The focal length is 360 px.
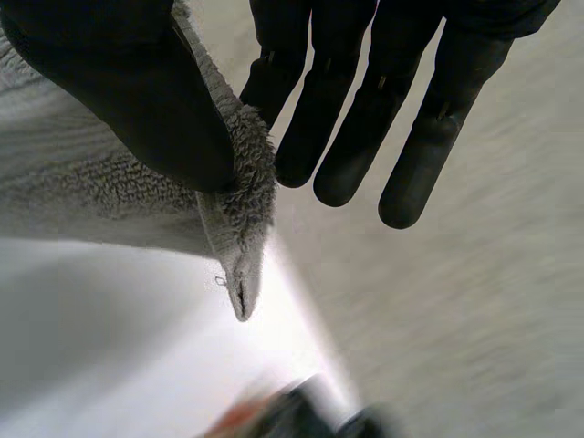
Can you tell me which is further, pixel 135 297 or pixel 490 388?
pixel 490 388

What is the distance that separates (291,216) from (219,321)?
9.77 inches

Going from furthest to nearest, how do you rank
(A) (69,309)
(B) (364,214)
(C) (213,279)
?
(B) (364,214) > (C) (213,279) > (A) (69,309)

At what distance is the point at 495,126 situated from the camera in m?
0.468

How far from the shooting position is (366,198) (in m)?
0.547

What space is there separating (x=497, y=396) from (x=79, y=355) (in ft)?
1.818

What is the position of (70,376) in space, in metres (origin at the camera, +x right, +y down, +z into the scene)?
(-0.152, 0.112, 0.247)

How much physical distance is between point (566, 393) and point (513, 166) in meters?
0.321

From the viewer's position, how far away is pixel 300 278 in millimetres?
611

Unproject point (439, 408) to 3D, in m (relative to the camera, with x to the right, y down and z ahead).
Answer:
(0.235, 0.301, 0.556)

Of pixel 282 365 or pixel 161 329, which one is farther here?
pixel 282 365

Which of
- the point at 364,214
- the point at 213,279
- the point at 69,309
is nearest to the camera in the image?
the point at 69,309

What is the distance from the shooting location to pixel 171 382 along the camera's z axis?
31.1 centimetres

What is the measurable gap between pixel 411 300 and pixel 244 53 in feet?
1.551

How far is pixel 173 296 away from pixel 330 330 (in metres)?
0.330

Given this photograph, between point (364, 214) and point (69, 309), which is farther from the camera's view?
point (364, 214)

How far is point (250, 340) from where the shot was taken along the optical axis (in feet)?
1.403

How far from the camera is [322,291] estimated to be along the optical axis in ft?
1.970

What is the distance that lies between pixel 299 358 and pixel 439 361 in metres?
0.220

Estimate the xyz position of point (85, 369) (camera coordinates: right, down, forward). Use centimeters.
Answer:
(-14.7, 11.1, 25.7)

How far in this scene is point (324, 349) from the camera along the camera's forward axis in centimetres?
58.1

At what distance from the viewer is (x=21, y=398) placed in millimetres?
220

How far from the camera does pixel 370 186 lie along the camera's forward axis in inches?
21.32
